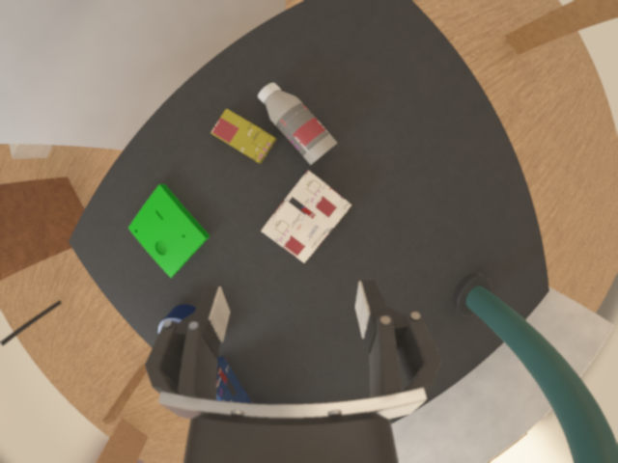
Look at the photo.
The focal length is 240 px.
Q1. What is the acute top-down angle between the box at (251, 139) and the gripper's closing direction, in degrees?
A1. 36

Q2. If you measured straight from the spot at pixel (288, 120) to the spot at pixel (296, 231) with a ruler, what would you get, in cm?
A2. 14.6

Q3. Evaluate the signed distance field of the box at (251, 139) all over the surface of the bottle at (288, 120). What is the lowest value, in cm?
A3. 1.2

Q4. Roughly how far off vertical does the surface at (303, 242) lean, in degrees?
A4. 90

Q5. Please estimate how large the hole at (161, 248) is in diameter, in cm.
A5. 2.4

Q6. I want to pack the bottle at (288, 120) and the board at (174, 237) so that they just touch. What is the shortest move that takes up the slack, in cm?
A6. 18.3

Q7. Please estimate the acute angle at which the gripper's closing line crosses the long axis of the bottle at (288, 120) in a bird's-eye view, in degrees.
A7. 52

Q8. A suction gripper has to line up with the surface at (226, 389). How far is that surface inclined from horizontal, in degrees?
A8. 90

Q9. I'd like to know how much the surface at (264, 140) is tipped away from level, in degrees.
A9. 0

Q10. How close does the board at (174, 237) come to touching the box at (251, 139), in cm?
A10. 11.1

